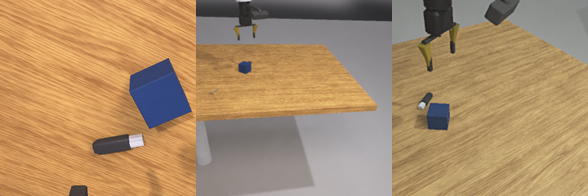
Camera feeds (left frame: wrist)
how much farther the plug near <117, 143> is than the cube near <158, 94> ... 65 mm
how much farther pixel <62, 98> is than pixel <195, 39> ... 46 mm
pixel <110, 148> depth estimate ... 315 mm
